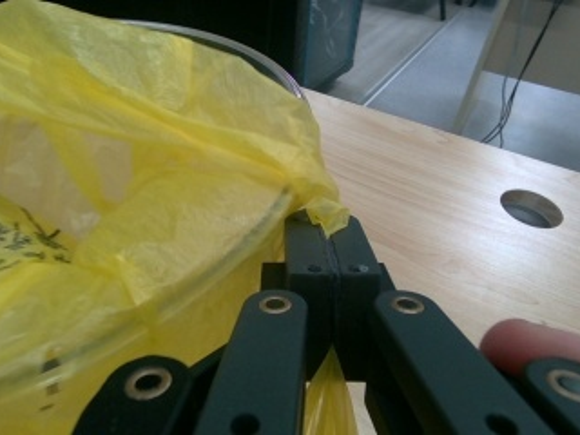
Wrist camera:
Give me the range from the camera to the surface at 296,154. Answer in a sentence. In camera coordinates, the surface at 296,154 has a depth of 12.5 cm.
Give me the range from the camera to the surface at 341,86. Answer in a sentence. In camera coordinates, the surface at 341,86 has a depth of 196.8 cm.
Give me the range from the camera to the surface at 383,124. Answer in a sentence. In camera coordinates, the surface at 383,124 has a depth of 43.0 cm.
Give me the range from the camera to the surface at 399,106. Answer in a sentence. In camera coordinates, the surface at 399,106 has a depth of 186.0 cm.
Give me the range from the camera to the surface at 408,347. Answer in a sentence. In camera coordinates, the surface at 408,347 has a depth of 6.1 cm.
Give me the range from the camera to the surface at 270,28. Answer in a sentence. In camera coordinates, the surface at 270,28 has a depth of 130.4 cm.
